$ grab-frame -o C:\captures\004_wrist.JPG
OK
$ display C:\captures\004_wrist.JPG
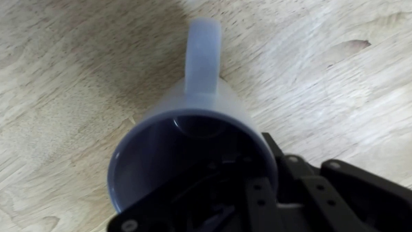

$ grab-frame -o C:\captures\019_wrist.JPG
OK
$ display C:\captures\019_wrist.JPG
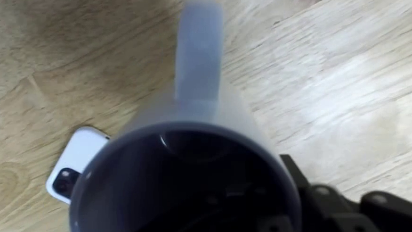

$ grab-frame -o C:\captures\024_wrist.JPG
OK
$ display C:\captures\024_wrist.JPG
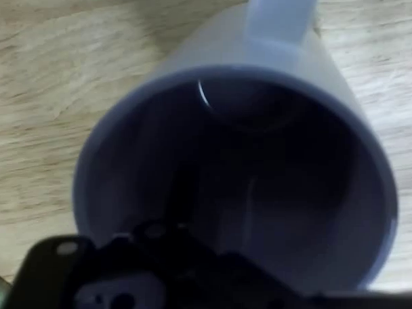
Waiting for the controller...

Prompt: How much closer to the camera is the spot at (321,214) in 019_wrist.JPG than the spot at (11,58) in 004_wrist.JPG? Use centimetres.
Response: 12.3 cm

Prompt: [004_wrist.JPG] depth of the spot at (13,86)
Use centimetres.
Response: about 24.1 cm

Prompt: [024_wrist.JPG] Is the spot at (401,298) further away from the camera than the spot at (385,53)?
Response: no

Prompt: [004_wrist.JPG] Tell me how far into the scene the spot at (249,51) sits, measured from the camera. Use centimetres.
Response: about 22.6 cm

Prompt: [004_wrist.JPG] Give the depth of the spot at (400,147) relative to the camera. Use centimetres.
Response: about 25.8 cm

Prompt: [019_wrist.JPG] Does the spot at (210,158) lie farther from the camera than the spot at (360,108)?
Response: no

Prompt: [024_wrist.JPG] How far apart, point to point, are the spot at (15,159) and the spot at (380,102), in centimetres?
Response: about 20.0 cm

